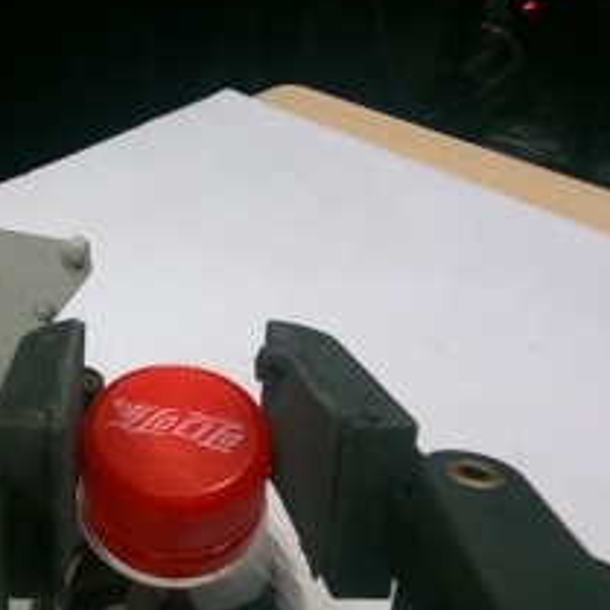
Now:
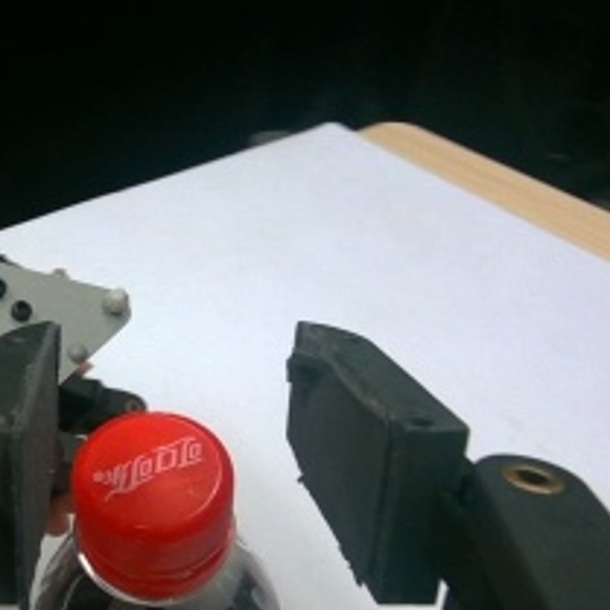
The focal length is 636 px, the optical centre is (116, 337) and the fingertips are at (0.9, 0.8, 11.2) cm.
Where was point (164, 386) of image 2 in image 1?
[104, 360]
